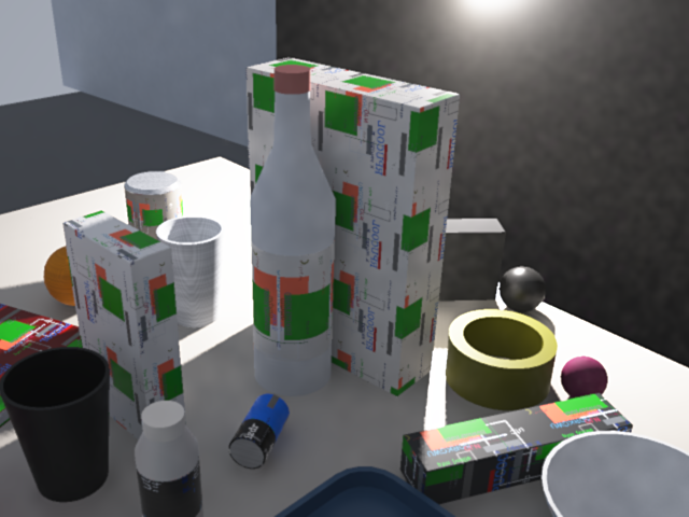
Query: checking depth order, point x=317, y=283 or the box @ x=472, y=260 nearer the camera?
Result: Point x=317, y=283
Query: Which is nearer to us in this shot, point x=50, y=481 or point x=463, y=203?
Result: Point x=50, y=481
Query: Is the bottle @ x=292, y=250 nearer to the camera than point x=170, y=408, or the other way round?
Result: Point x=170, y=408
